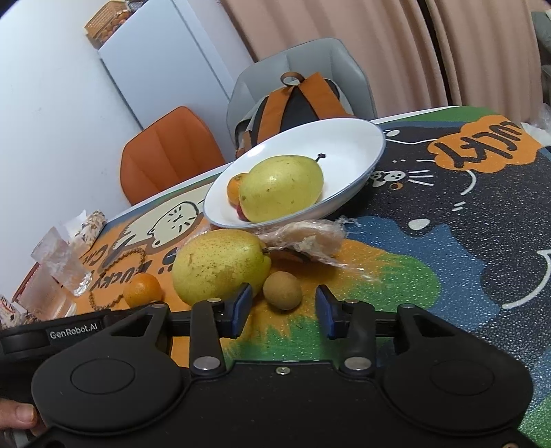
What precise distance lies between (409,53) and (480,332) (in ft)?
4.730

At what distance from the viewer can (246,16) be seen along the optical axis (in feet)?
3.403

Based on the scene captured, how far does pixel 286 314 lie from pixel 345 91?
616 mm

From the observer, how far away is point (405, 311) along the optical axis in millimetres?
84

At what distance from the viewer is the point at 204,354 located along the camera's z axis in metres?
0.060

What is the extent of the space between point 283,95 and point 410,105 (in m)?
0.963

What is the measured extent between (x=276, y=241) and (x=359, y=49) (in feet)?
4.467

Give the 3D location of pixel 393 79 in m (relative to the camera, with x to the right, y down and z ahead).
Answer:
(0.600, -0.801, 1.133)

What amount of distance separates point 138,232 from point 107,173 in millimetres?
722

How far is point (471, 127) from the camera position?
0.788 feet

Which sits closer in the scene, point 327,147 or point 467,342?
point 467,342

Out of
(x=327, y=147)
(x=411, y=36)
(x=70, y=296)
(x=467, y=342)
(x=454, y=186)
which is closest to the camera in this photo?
(x=467, y=342)

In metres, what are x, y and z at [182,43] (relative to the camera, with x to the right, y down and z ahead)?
(-0.416, -0.751, 0.797)

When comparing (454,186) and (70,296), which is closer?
(454,186)

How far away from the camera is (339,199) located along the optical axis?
0.623ft

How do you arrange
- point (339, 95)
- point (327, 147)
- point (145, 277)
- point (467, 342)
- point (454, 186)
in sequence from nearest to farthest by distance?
point (467, 342), point (454, 186), point (145, 277), point (327, 147), point (339, 95)

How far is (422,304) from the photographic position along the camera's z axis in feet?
0.441

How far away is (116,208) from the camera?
0.935 metres

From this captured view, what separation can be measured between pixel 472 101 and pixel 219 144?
1422mm

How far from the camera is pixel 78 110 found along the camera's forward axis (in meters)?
0.765

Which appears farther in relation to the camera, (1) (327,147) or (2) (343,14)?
(2) (343,14)

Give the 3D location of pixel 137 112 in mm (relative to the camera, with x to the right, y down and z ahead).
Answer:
(-710, -558, 1019)

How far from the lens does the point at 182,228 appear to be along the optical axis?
352mm
